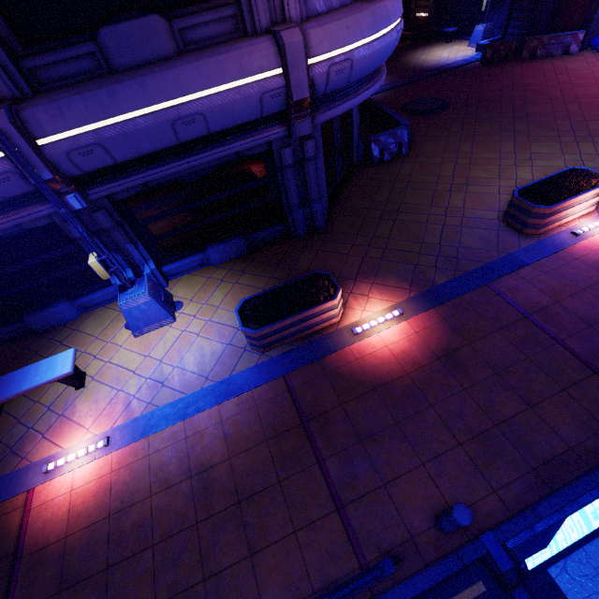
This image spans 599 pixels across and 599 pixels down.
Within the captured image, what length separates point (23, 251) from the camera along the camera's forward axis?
22.9 ft

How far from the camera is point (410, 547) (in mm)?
4125

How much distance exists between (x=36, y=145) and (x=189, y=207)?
10.5 ft

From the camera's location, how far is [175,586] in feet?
13.9

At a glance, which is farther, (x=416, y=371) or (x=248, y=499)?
(x=416, y=371)

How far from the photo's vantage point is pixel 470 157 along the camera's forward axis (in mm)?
10461

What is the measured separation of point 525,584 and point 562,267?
6104 mm

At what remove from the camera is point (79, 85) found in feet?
16.5

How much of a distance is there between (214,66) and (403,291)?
5777mm

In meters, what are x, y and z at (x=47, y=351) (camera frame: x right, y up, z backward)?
(-6.43, -1.32, -7.63)

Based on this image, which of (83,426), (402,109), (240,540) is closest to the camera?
(240,540)

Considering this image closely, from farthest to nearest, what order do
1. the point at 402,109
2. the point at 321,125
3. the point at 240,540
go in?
the point at 402,109
the point at 321,125
the point at 240,540

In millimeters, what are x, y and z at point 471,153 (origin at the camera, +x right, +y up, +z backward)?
(6111, 5212, -10656)

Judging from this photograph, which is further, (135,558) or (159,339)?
(159,339)

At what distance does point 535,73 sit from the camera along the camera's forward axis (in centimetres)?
1453

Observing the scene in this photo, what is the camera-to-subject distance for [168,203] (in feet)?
24.6

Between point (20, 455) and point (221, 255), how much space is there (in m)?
6.07

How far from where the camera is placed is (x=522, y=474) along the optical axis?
4445 mm

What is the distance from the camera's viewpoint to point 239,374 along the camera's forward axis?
20.6 ft

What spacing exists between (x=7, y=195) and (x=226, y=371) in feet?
16.6

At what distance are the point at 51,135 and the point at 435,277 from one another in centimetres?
794

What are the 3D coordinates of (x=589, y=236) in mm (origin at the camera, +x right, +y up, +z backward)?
(6993, 1525, -7230)

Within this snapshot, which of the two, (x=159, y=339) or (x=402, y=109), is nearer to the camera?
(x=159, y=339)
